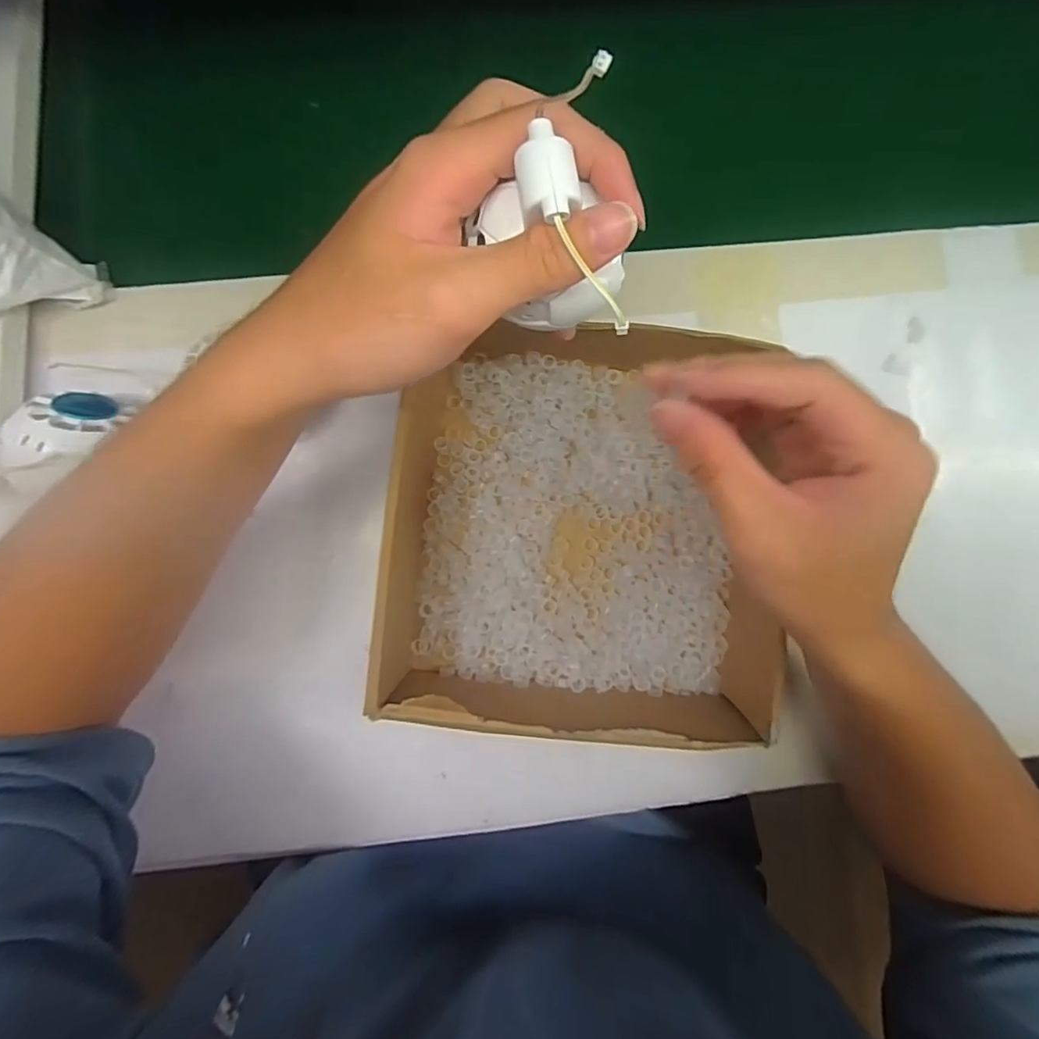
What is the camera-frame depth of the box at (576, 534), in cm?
31.5
